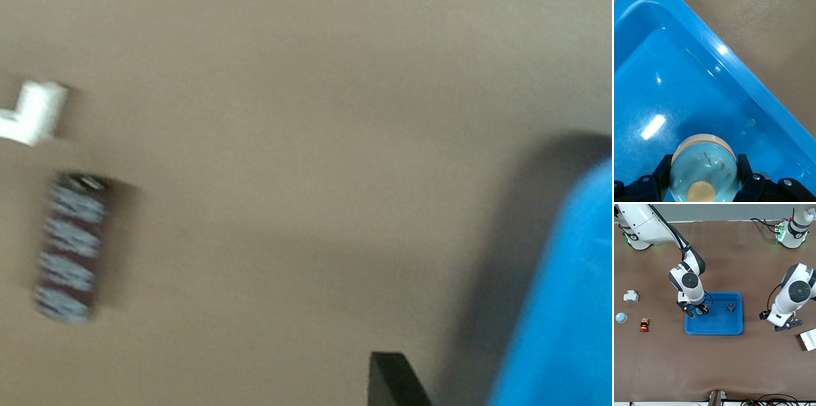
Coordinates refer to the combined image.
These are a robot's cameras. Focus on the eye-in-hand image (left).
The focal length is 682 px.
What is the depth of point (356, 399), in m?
0.331
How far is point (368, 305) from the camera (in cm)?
32.0
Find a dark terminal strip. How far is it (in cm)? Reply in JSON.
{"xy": [76, 247], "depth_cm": 29.4}
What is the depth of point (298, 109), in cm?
30.3
